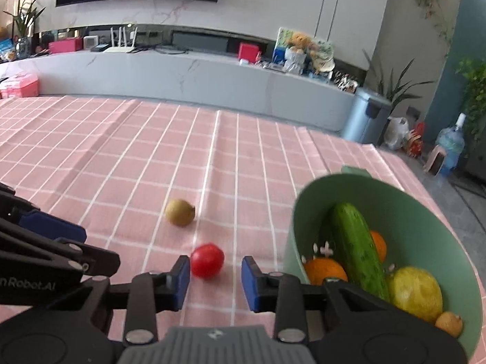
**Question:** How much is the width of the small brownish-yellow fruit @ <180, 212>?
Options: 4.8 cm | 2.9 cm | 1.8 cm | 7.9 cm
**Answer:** 2.9 cm

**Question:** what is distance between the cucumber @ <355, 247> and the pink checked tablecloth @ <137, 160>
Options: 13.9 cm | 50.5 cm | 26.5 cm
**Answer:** 26.5 cm

